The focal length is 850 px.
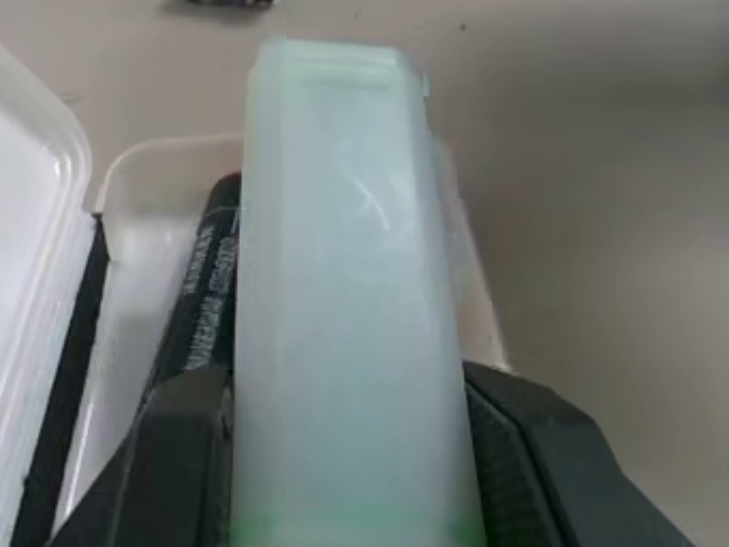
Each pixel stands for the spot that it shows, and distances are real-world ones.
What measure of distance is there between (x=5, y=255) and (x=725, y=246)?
0.164 meters

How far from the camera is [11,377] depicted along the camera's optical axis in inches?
6.02

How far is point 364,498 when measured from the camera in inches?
3.17

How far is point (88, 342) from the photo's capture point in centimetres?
17.3

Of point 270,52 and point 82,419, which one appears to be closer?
point 270,52

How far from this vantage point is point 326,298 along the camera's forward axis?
9.7 cm

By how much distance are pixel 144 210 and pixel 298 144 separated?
0.110m

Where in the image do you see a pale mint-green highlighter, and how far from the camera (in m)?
(340, 189), 0.109 m

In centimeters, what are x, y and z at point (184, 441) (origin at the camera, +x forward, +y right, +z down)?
(7.5, -1.6, 1.5)

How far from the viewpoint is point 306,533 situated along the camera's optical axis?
0.255 ft

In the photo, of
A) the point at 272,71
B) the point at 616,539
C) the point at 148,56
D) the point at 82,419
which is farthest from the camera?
the point at 148,56

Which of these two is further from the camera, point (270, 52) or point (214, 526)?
point (270, 52)

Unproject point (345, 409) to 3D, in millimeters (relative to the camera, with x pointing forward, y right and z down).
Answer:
(87, -2, 14)

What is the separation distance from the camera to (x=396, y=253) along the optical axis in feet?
0.337

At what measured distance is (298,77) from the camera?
0.121 meters

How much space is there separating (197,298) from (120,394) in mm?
25

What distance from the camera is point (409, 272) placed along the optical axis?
10.1cm
